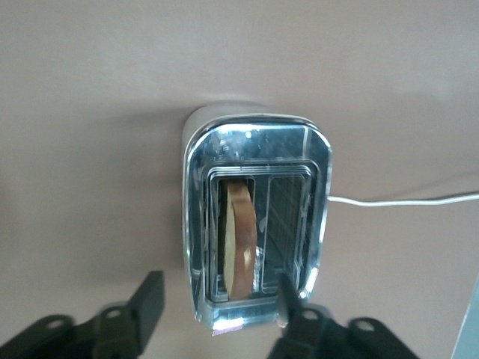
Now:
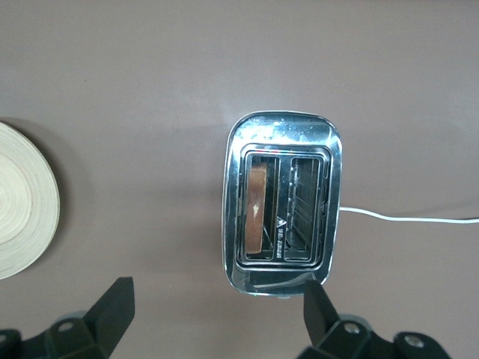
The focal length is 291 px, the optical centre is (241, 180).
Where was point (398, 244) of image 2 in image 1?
[372, 227]
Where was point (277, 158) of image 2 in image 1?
[251, 179]
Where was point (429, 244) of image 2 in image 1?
[401, 224]
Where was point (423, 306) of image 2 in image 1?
[390, 280]
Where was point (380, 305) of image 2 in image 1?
[351, 285]
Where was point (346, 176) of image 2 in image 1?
hidden
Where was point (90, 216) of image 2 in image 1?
[15, 233]
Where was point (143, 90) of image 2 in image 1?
[58, 65]
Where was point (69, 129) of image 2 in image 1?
out of view
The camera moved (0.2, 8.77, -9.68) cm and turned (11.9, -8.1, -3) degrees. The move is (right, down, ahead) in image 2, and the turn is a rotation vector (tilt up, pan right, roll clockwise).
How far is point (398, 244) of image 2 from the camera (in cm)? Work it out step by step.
In image 1: (372, 227)
Lens distortion: small
With the camera's turn undone = (372, 227) rotated by (-11.9, 8.1, 3) degrees = (431, 308)
Disparity in y = 308 − 244 = 64 px
Pixels from centre = 308 − 180 = 128 px
Depth = (focal length × move down − pixels from centre × move ahead) / disparity = (291 × 8.77 − 128 × (-9.68)) / 64 = (2552.07 − (-1239.04)) / 64 = 3791.11 / 64 = 59.2 cm
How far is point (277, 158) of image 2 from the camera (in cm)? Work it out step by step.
In image 1: (251, 179)
Lens distortion: small
With the camera's turn undone = (251, 179) rotated by (-11.9, 8.1, 3) degrees = (292, 242)
Disparity in y = 242 − 158 = 84 px
Pixels from centre = 242 − 180 = 62 px
Depth = (focal length × move down − pixels from centre × move ahead) / disparity = (291 × 8.77 − 62 × (-9.68)) / 84 = (2552.07 − (-600.16)) / 84 = 3152.23 / 84 = 37.5 cm
